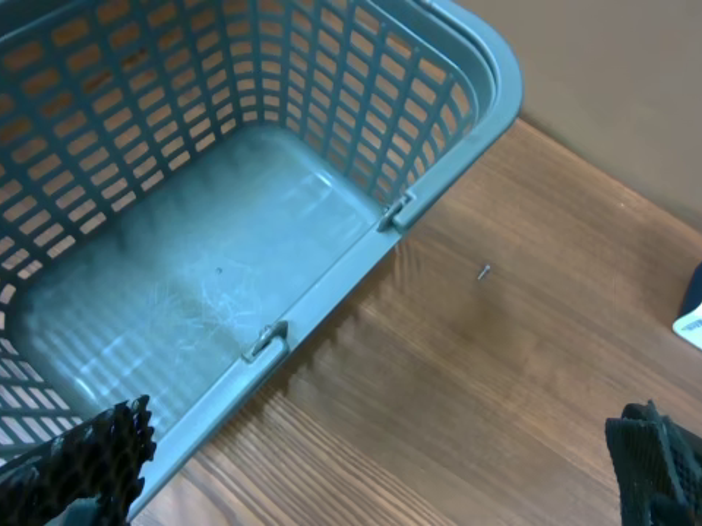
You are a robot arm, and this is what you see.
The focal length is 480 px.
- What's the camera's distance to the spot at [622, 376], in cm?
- 53.8 centimeters
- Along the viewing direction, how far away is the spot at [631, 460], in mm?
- 86 millimeters
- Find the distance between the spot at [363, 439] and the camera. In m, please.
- 0.483 meters
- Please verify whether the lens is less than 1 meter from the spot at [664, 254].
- Yes
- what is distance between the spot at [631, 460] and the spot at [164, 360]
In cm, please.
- 45.3 centimeters
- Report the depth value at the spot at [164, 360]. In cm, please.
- 47.0 centimeters
